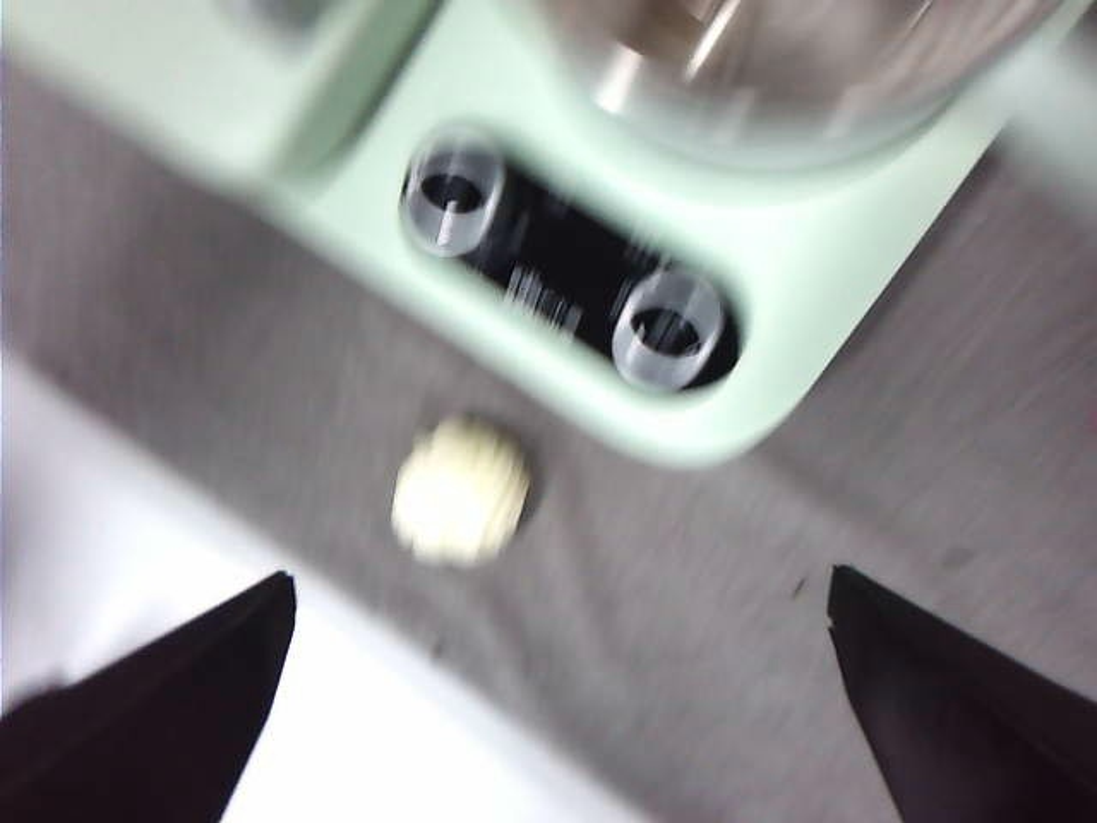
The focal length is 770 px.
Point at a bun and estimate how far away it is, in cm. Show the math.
Location: (460, 491)
Opposite edges: (403, 461), (518, 528)
Apparent size = sqrt((518 - 403)^2 + (528 - 461)^2) = 133 px
True size ≈ 5.9 cm
Depth = focal length * true size / apparent size = 770 * 5.9 / 133 = 34.2 cm
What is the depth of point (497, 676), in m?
0.341
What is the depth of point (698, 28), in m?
0.201
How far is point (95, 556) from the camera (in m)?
0.365
